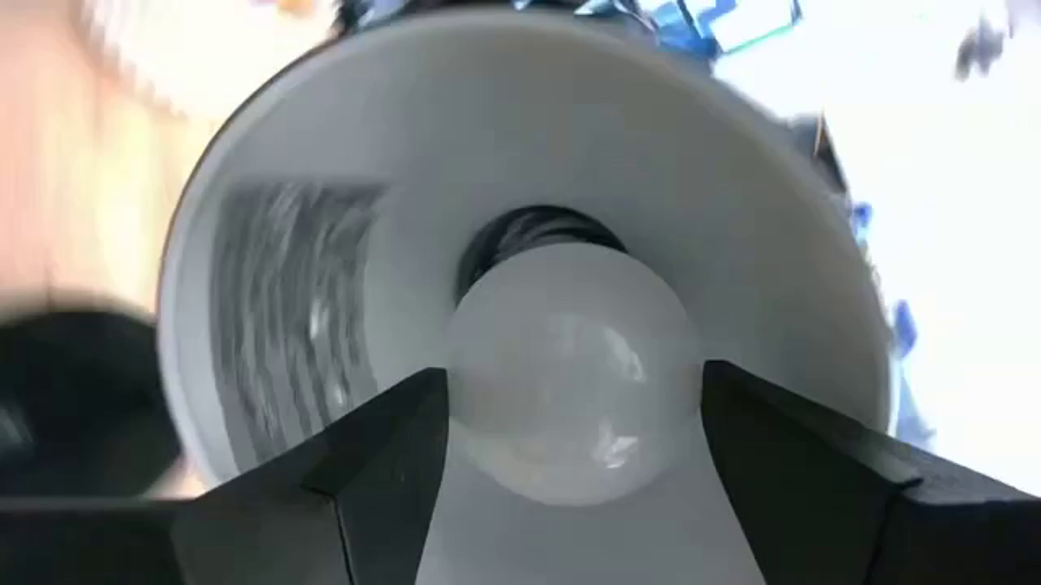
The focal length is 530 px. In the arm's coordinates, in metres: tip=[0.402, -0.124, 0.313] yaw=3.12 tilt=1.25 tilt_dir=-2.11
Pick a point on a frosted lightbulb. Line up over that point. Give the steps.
Frosted lightbulb: pixel (568, 350)
Going straight down, the gripper lands at: (579, 383)
Offset right in the image ≈ -0.010 m
Offset up in the image ≈ 0.002 m
Image right, in the arm's axes = (cos(yaw), sin(yaw)) = (cos(3.12), sin(3.12)) = (-1.000, 0.022)
Image up, in the arm's axes = (-sin(yaw), cos(yaw)) = (-0.022, -1.000)
Move = offset right × image right + offset up × image up = -0.010 × (-1.000, 0.022) + 0.002 × (-0.022, -1.000) = (0.010, -0.002) m
Goal = tip + move = (0.402, -0.124) + (0.010, -0.002) = (0.412, -0.126) m
Length of the move = √(0.010² + (-0.002)²) = 0.010 m
Lined up before moving (within 0.02 m)? 0.010 < 0.02, so yes
